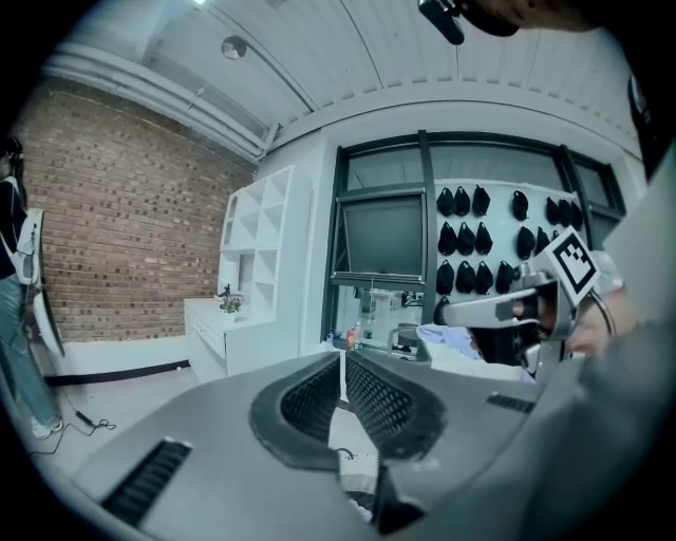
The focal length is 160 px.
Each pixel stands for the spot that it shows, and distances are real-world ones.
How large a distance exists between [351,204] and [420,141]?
96.0 cm

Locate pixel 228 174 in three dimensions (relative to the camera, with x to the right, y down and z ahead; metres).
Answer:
(-1.361, -1.180, 1.520)

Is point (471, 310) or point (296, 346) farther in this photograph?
point (296, 346)

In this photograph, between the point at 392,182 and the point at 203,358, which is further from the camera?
the point at 392,182

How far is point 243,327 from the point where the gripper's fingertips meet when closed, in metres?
0.92

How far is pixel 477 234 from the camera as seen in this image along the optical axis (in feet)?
3.38

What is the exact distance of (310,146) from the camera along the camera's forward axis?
1.48 m

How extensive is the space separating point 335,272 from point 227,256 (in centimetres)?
120.6

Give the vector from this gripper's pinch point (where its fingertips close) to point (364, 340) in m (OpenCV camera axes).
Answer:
(0.239, 0.657, 1.442)

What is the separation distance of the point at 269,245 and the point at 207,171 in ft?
4.42

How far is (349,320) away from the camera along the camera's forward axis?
5.509 ft

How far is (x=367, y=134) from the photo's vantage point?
1.39 meters

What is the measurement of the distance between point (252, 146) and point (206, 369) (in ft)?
7.69

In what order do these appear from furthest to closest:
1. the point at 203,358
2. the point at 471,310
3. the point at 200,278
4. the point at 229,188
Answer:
1. the point at 229,188
2. the point at 200,278
3. the point at 203,358
4. the point at 471,310

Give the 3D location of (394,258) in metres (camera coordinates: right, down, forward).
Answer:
(0.524, -0.132, 1.508)

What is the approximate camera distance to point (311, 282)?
1336 mm

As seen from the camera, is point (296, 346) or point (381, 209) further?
point (381, 209)

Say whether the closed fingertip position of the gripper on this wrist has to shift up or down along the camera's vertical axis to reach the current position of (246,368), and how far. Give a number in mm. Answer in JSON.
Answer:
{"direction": "down", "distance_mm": 528}

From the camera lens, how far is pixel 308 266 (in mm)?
1304

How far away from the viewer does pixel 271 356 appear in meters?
0.98

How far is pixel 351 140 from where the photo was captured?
1489mm

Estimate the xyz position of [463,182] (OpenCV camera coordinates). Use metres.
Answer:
(1.095, -0.805, 1.109)

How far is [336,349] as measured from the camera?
1.46 metres

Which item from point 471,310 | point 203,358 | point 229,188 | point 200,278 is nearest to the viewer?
point 471,310

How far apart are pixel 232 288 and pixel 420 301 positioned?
1.96 m

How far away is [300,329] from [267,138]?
7.054 feet

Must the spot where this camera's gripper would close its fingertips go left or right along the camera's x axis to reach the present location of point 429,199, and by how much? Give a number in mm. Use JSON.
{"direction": "right", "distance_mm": 723}
